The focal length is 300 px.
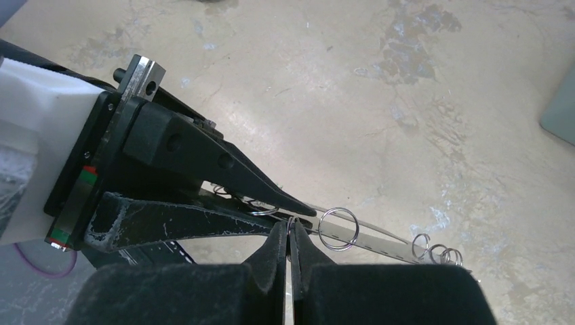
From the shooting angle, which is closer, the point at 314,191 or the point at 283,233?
the point at 283,233

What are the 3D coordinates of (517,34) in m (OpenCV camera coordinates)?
(0.326, -0.193, 0.423)

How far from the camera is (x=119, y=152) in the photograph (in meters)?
0.11

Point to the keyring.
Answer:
(357, 233)

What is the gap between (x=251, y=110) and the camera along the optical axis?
44.9cm

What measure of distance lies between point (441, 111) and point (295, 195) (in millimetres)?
241

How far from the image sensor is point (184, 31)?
480 millimetres

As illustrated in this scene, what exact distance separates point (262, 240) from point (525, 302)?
35.3cm

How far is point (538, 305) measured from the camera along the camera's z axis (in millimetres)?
373

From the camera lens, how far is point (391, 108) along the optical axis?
427mm

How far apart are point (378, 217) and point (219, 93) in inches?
11.88

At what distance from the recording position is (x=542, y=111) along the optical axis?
40.4 centimetres

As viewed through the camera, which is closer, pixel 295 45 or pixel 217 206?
pixel 217 206

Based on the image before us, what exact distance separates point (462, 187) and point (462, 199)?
16 mm

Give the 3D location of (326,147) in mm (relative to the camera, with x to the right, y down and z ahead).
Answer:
(49, -28, 429)

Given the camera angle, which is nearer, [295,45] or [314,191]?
[314,191]

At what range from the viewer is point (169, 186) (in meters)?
0.14

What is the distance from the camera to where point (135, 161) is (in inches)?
4.52
